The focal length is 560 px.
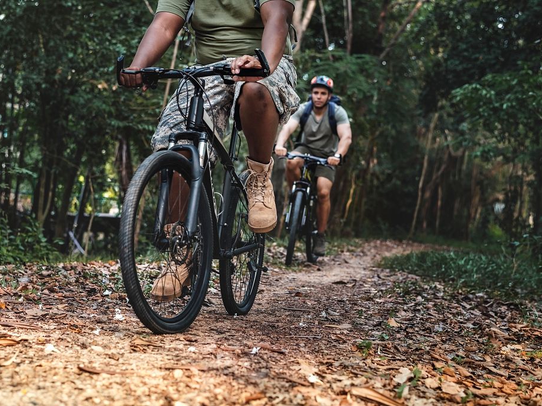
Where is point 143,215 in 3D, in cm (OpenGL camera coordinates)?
(-155, -15, -676)

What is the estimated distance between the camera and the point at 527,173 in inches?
544

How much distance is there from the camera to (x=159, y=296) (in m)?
2.55

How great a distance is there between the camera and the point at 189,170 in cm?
258

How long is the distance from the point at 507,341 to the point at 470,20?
36.5 ft

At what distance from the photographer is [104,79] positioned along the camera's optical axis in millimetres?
8525

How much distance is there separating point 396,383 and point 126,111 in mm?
7550

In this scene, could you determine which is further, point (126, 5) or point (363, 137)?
point (363, 137)

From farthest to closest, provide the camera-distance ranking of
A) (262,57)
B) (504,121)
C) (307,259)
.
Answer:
(504,121) > (307,259) > (262,57)

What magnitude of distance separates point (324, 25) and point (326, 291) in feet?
29.0

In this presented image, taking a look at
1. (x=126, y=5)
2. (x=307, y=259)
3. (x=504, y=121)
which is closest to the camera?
(x=307, y=259)

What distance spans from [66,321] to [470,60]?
12.1m

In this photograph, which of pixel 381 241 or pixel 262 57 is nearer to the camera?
pixel 262 57

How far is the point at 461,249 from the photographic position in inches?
475

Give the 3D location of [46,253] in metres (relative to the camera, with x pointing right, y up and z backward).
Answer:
(-2.61, -0.58, -6.47)

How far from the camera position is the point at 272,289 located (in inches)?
182

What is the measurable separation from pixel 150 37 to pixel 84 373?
5.63ft

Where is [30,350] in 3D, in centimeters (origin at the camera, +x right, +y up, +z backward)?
(-91, -56, -210)

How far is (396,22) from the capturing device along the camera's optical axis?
16.3 meters

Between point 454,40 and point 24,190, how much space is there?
1049 cm

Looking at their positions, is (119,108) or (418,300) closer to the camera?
(418,300)

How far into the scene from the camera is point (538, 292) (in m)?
5.35

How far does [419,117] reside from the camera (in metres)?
16.9
